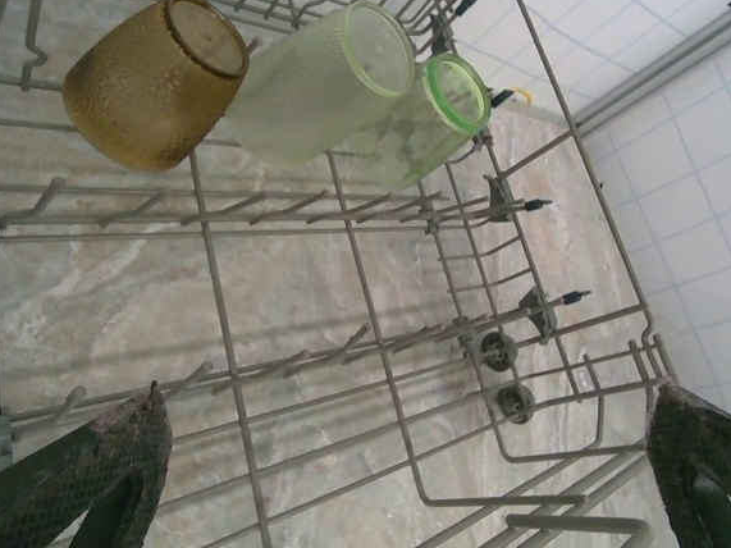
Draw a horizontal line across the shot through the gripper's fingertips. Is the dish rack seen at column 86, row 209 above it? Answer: yes
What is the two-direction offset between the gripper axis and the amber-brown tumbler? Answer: left: 5.2 inches, up: 1.0 inches
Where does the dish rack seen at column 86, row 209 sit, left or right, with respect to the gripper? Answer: left
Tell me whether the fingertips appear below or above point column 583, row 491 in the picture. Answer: above
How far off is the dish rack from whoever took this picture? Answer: about 12.1 inches
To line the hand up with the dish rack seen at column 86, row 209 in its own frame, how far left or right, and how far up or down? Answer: left: 7.8 inches, down: 2.0 inches
